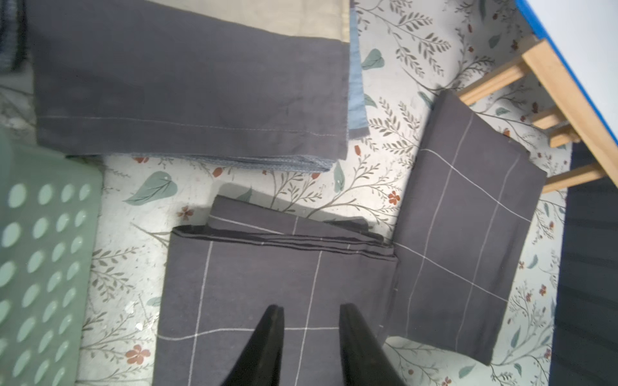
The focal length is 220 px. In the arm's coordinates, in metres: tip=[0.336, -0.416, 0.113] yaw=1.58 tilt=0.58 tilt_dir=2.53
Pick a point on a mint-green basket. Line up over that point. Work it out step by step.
Mint-green basket: at (54, 292)
Going straight down, the gripper lands at: (271, 259)
Offset right in the picture ≈ -0.120 m
Offset up in the picture ≈ 0.000 m
Picture right, in the arm's axes = (cos(yaw), sin(yaw)) = (cos(1.58), sin(1.58)) = (-0.009, 1.000)
Picture up, in the arm's axes = (-sin(yaw), cos(yaw)) = (-1.000, -0.009)
Move = offset right * picture right + offset up * picture up = -0.120 * (-0.009, 1.000) + 0.000 * (-1.000, -0.009) = (0.001, -0.120) m
New position = tip + move = (0.336, -0.416) + (0.001, -0.120) = (0.337, -0.536) m
Distance to move = sqrt(0.001^2 + (-0.120)^2) = 0.120 m
Lined up before moving (within 0.02 m)? 0.120 >= 0.02, so no
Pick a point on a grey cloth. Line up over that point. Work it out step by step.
Grey cloth: at (475, 182)
Going straight down, the gripper lands at: (271, 259)
Offset right in the picture ≈ 0.243 m
Offset up in the picture ≈ 0.060 m
Picture right, in the arm's axes = (cos(yaw), sin(yaw)) = (cos(1.58), sin(1.58)) = (-0.009, 1.000)
Picture up, in the arm's axes = (-sin(yaw), cos(yaw)) = (-1.000, -0.009)
Move = offset right * picture right + offset up * picture up = 0.243 * (-0.009, 1.000) + 0.060 * (-1.000, -0.009) = (-0.062, 0.242) m
New position = tip + move = (0.336, -0.416) + (-0.062, 0.242) = (0.274, -0.174) m
Distance to move = sqrt((-0.062)^2 + 0.242^2) = 0.250 m
Lined up before moving (within 0.02 m)? 0.250 >= 0.02, so no
